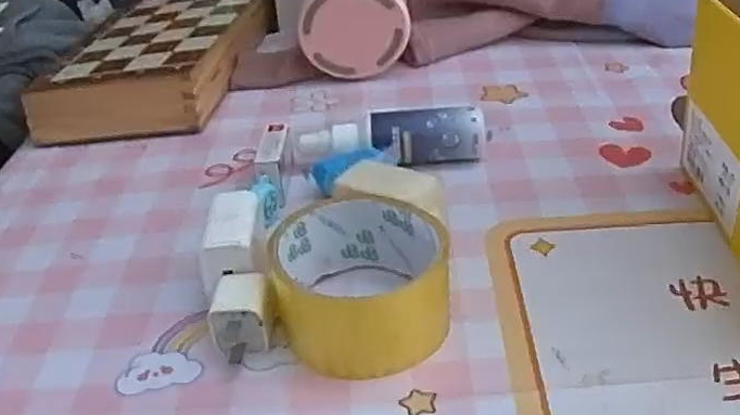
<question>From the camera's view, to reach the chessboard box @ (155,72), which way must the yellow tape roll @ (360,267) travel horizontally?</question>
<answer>Left.</answer>
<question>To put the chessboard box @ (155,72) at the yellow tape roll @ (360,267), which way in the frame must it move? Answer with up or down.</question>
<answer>Down.</answer>
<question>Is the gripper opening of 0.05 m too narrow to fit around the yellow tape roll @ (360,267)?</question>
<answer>Yes.</answer>
